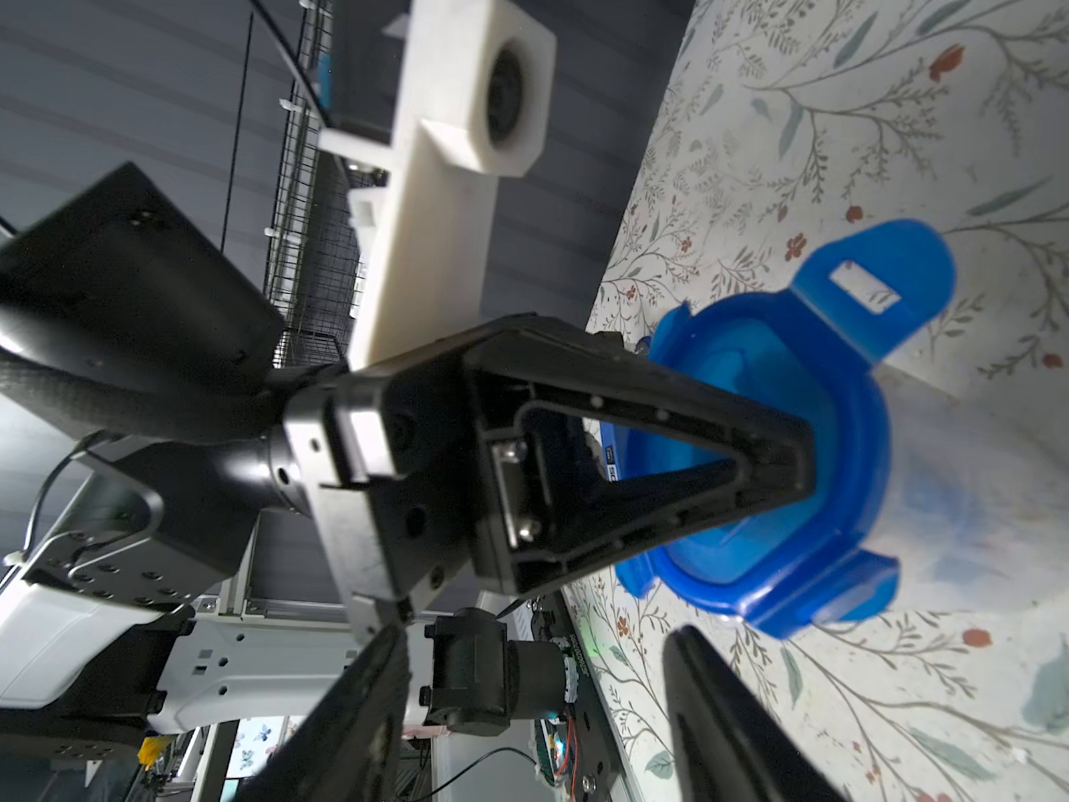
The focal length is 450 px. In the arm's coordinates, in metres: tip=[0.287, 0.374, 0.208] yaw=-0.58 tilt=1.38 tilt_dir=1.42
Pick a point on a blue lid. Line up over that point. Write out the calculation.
Blue lid: pixel (792, 349)
Spot straight below the gripper: (1045, 700)
Error right in the picture ≈ 0.046 m, ignoring height (the point only appears left of the landing spot because of the viewpoint)
Error up in the picture ≈ 0.060 m
Picture right, in the arm's axes = (cos(yaw), sin(yaw)) = (cos(-0.58), sin(-0.58)) = (0.836, -0.548)
Picture up, in the arm's axes = (-sin(yaw), cos(yaw)) = (0.548, 0.836)
Move = error right × picture right + error up × picture up = 0.046 × (0.836, -0.548) + 0.060 × (0.548, 0.836) = (0.071, 0.025) m
Target = tip + move = (0.287, 0.374) + (0.071, 0.025) = (0.358, 0.399) m
Distance to move = √(0.071² + 0.025²) = 0.075 m
Lined up already (within 0.02 m)? 0.075 ≥ 0.02, so no
